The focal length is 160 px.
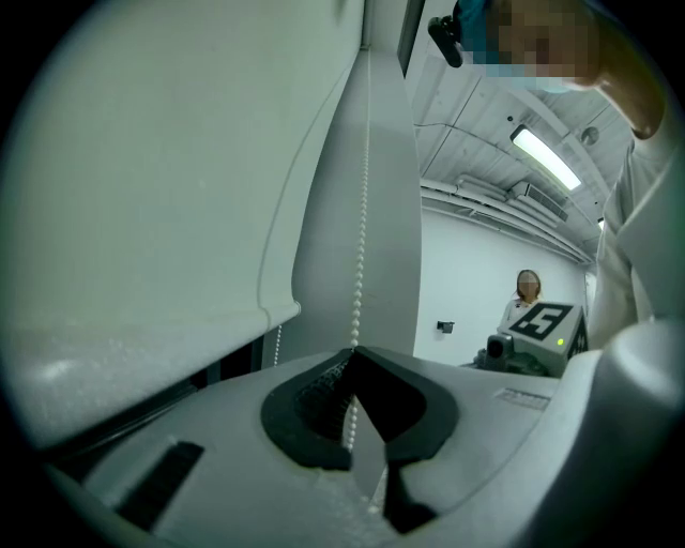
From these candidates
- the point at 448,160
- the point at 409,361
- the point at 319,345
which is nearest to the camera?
the point at 409,361

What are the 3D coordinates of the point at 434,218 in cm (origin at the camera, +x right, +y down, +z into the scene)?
(113.0, -68.8, 185.9)

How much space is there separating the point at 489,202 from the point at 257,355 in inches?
93.86

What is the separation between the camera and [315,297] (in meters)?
0.227

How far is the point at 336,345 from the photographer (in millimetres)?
214

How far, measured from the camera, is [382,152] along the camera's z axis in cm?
27.3

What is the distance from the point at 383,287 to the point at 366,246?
0.066 metres

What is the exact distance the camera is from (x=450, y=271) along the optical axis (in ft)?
5.762

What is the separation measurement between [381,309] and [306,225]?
0.571 ft

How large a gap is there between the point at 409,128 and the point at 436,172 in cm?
186.8

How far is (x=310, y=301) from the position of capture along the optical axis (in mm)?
226

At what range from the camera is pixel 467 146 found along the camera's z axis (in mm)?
1149

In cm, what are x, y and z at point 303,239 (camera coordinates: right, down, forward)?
(-6.6, -5.2, 24.5)

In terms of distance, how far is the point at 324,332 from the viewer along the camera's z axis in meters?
0.218

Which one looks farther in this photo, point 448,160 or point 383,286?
point 448,160

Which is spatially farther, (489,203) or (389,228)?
(489,203)

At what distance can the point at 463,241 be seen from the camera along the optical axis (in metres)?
1.821
